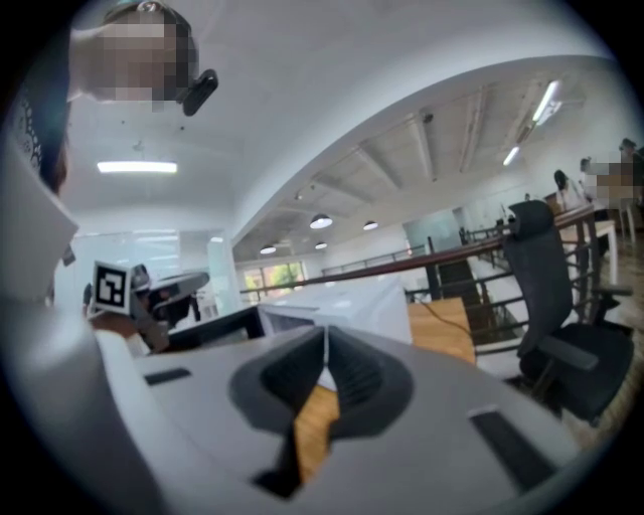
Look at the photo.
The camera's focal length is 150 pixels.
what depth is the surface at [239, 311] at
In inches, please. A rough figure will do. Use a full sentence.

The surface at [239, 311] is at a depth of 17 in.

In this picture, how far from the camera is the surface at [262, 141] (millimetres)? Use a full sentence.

The surface at [262, 141] is at a depth of 2058 mm.

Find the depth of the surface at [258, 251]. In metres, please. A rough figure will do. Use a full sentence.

The surface at [258, 251] has a depth from the camera of 5.23 m.

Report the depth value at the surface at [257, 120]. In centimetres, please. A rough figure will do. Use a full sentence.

The distance between the lens and the surface at [257, 120] is 188 cm.

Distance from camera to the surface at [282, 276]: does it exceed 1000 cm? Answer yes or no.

No.

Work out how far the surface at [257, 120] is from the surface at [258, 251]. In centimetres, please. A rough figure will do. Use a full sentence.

The segment joining the surface at [257, 120] and the surface at [258, 251] has a length of 417 cm.

